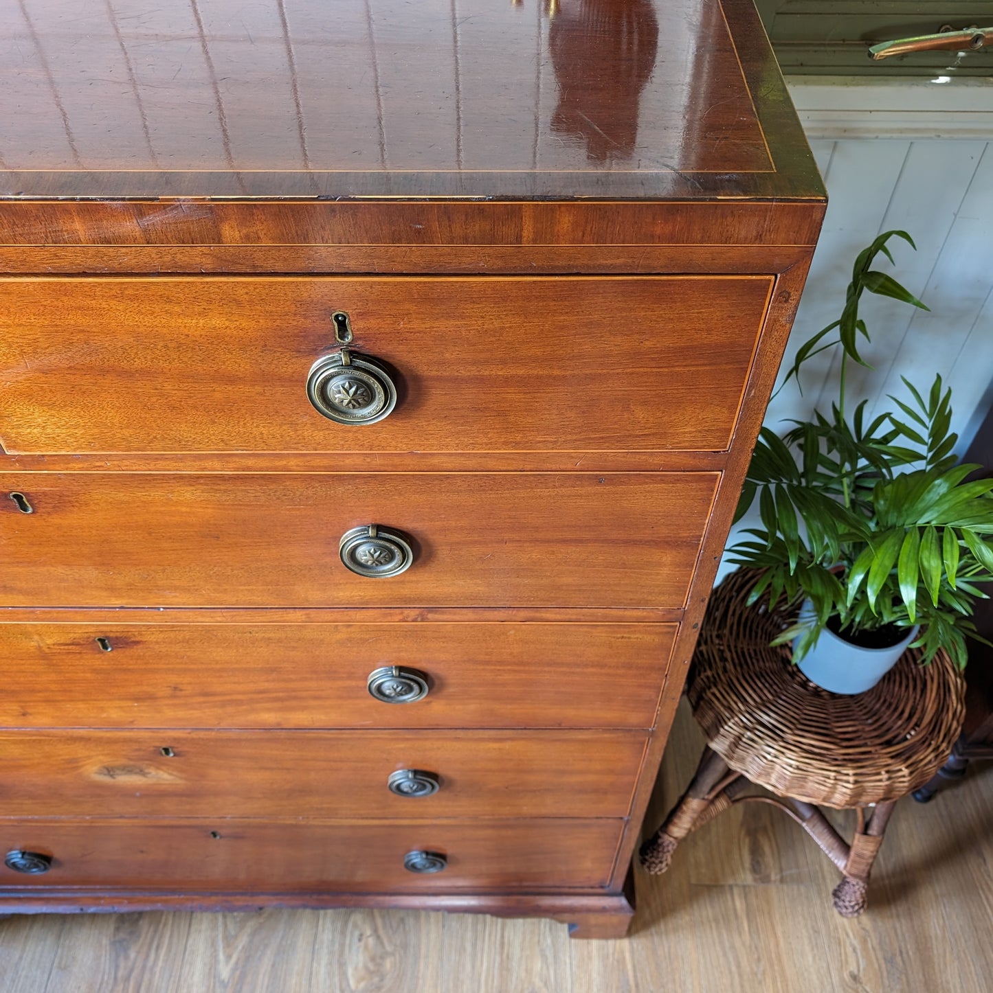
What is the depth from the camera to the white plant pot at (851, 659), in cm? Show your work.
Edges: (799, 612), (914, 638)
True size parallel to the image plane ≈ 13.4 cm
Size in pixels = sqrt((914 - 799)^2 + (638 - 612)^2) = 118 px
Focal length ≈ 930 px
Distance = focal length * true size / size in pixels = 930 * 13.4 / 118 = 105.6 cm
